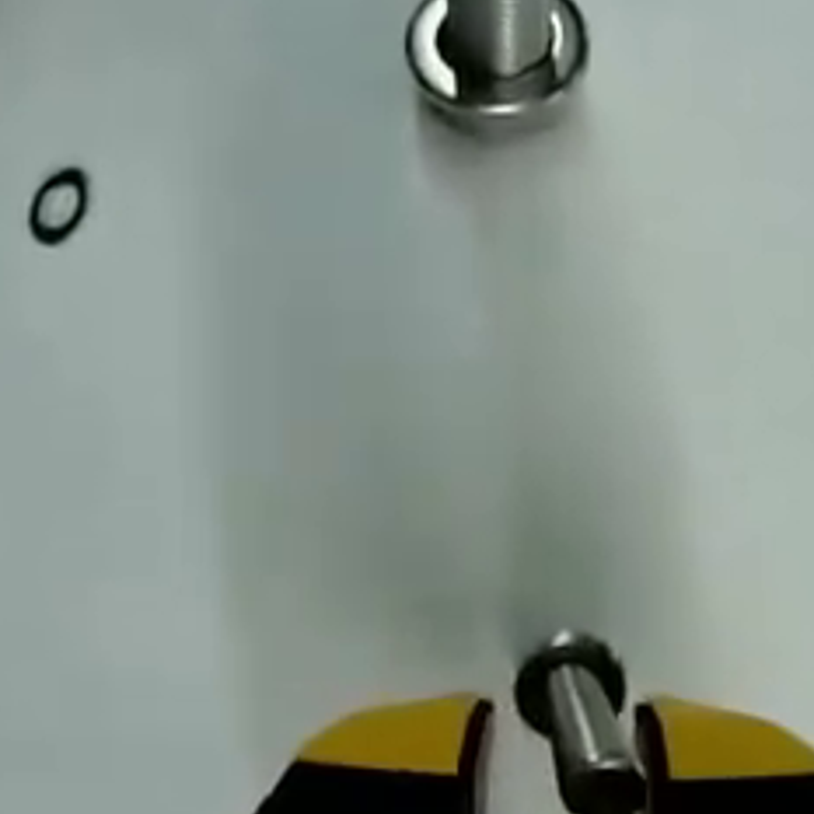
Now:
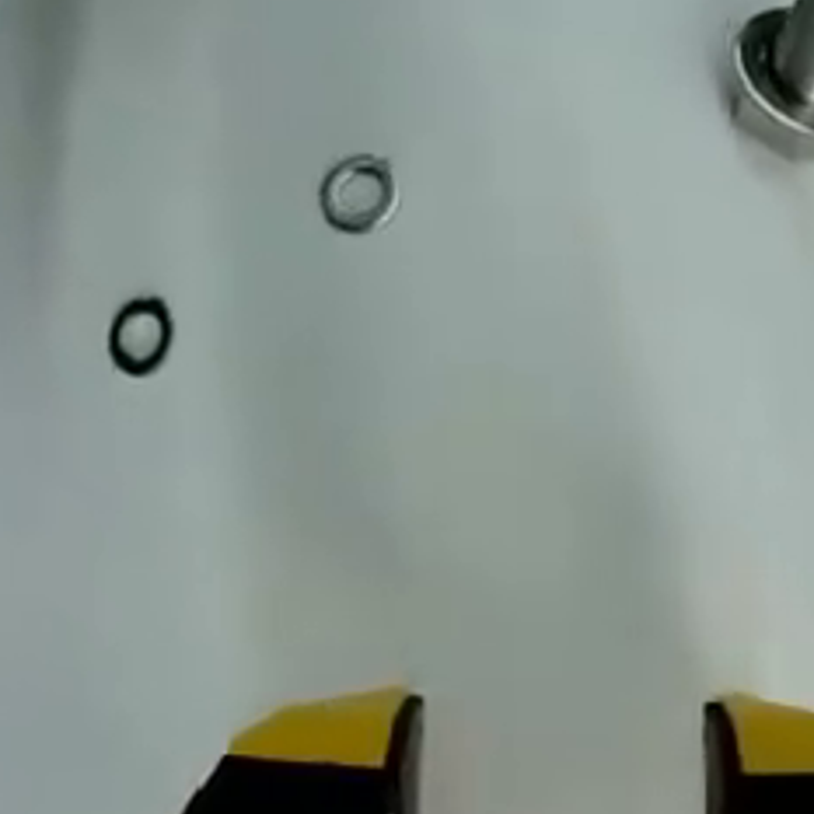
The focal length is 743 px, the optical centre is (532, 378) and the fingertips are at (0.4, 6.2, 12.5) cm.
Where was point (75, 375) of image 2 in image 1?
out of view
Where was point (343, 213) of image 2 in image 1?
[47, 225]
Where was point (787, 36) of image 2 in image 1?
[456, 5]
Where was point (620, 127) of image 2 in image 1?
[307, 122]
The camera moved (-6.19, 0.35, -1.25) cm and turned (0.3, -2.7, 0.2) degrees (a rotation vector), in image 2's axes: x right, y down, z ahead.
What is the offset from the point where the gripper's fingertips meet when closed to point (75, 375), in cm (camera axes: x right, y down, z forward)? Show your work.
Match in image 1: out of view, so can't triangulate
Depth by eye ≈ 15.6 cm
Right of the camera ≈ -11.1 cm
Down from the camera ≈ -0.1 cm
From the fingertips = (right, down, depth) - fingertips = (-11.1, -0.1, 15.6) - (0.4, 6.2, 12.5) = (-11.5, -6.3, 3.1) cm
Between the fingers? no
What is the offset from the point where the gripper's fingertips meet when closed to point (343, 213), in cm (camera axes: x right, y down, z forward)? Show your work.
Match in image 1: (47, 225)
Lens distortion: too large to triangulate
Depth by eye ≈ 16.2 cm
Right of the camera ≈ -4.3 cm
Down from the camera ≈ -3.7 cm
From the fingertips = (right, down, depth) - fingertips = (-4.3, -3.7, 16.2) - (0.4, 6.2, 12.5) = (-4.7, -9.9, 3.7) cm
Between the fingers? no
